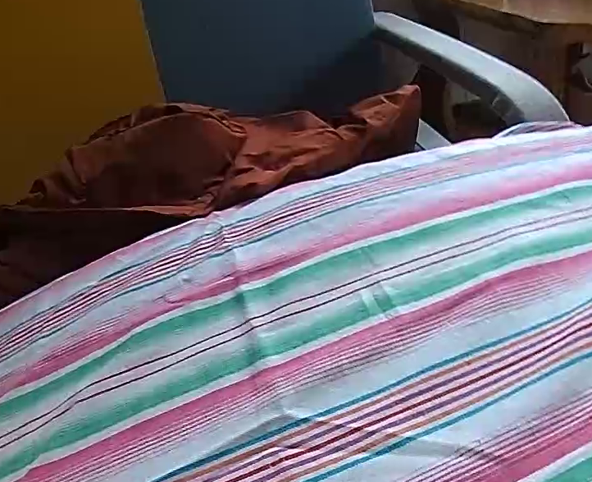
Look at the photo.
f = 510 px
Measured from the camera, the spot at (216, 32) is 81 cm away.
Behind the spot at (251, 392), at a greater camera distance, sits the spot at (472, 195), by 10 cm.
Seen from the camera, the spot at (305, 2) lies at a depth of 82 cm.
